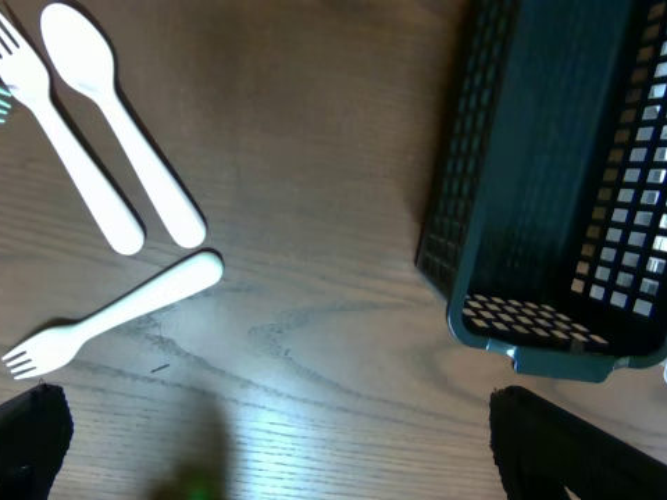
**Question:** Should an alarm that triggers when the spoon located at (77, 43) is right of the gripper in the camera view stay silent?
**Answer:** yes

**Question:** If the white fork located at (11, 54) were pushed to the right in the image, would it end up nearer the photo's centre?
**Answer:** yes

